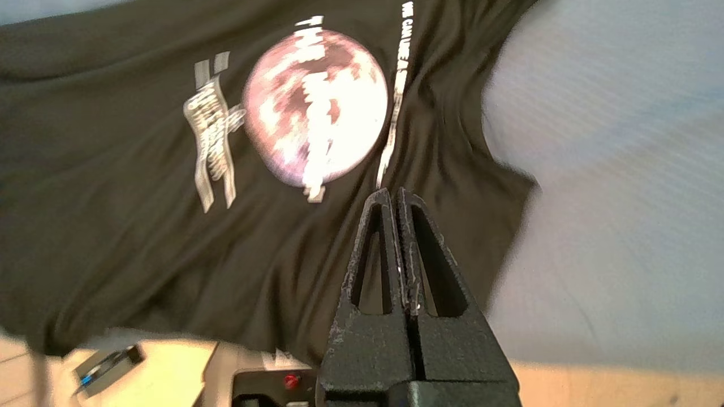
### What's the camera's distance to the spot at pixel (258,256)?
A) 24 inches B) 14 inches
B) 14 inches

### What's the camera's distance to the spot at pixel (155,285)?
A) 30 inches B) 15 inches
B) 15 inches

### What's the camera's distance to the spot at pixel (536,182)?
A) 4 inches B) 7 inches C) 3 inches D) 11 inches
D) 11 inches

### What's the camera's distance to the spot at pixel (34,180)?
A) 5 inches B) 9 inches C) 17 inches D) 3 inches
C) 17 inches

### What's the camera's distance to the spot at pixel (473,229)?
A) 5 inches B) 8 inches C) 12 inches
C) 12 inches

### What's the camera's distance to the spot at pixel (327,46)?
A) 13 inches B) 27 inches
A) 13 inches

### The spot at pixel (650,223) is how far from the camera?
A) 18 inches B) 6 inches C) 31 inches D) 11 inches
D) 11 inches

